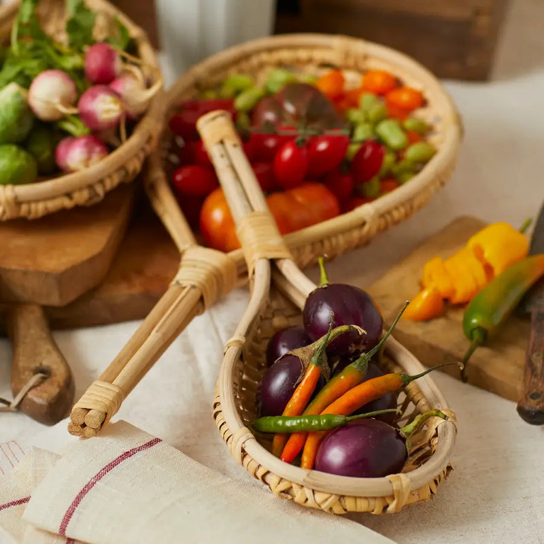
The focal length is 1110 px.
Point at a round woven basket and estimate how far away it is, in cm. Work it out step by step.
Pixel: (351, 66)
Opposite edges: (234, 46), (430, 195)
Span in the image = √((430 − 234)² + (195 − 46)²) = 246 px
Real span ≈ 20.9 cm
Distance from the camera = focal length × real span / span in the image = 1110 × 20.9 / 246 = 94.3 cm
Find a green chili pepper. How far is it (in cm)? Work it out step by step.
Pixel: (309, 422)
Opposite edges: (253, 426), (401, 411)
Span in the image = √((401 − 253)² + (426 − 411)²) = 149 px
Real span ≈ 8.4 cm
Distance from the camera = focal length × real span / span in the image = 1110 × 8.4 / 149 = 62.6 cm
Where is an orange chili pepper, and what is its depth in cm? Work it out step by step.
Pixel: (358, 402)
Opposite edges: (302, 453), (457, 362)
Span in the image = √((457 − 302)² + (453 − 362)²) = 180 px
Real span ≈ 10.3 cm
Distance from the camera = focal length × real span / span in the image = 1110 × 10.3 / 180 = 63.5 cm
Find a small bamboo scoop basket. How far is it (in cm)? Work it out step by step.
Pixel: (251, 364)
Opposite edges: (197, 125), (379, 511)
Span in the image = √((379 − 197)² + (511 − 125)²) = 427 px
Real span ≈ 25.8 cm
Distance from the camera = focal length × real span / span in the image = 1110 × 25.8 / 427 = 67.1 cm
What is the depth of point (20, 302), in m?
0.770
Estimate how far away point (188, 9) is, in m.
1.019
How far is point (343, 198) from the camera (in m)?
0.850
